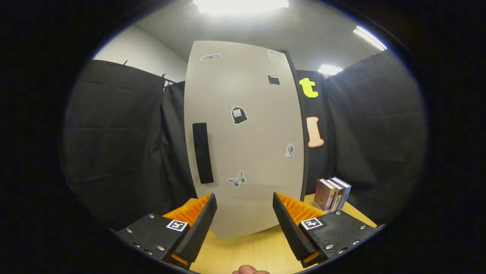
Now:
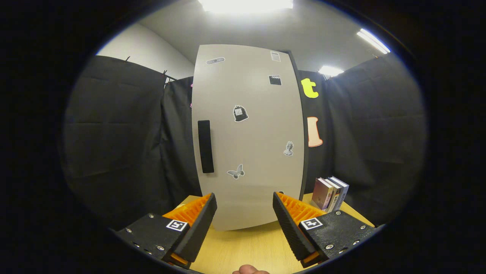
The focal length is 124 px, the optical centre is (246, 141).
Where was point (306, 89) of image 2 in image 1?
[306, 89]
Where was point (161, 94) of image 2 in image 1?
[161, 97]
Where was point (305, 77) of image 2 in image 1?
[304, 76]
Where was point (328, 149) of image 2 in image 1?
[329, 149]
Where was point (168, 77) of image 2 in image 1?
[166, 81]
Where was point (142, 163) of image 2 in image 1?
[143, 166]
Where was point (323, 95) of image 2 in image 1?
[323, 94]
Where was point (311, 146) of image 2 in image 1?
[311, 146]
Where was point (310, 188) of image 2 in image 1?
[311, 189]
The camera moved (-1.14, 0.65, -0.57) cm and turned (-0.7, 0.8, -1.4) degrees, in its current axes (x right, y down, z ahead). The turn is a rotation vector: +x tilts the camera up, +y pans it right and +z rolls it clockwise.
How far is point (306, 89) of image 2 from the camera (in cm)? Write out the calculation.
In image 1: (306, 89)
Lens distortion: too large to triangulate
Depth by eye ≈ 100.2 cm
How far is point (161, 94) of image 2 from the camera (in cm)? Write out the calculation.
In image 1: (161, 97)
Lens distortion: too large to triangulate
Depth by eye ≈ 94.9 cm
